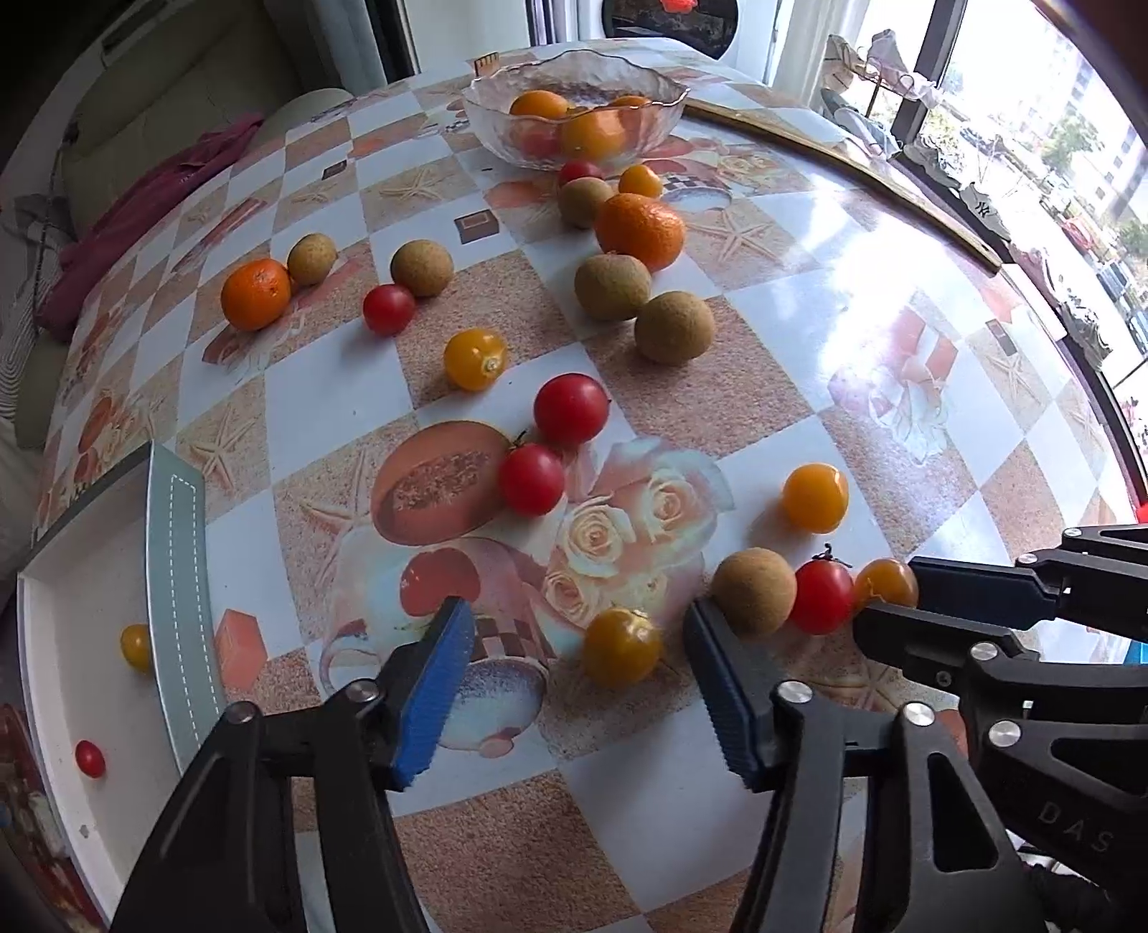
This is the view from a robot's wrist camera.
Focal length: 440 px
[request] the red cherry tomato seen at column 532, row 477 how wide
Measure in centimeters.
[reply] 1.9 centimeters
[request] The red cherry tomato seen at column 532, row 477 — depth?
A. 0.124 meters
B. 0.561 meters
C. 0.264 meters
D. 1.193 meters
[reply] A
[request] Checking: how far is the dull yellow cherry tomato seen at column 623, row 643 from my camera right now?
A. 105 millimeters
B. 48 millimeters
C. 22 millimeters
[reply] A
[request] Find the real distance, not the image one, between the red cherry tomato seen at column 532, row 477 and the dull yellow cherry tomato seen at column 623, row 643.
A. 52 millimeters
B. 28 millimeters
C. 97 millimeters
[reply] A
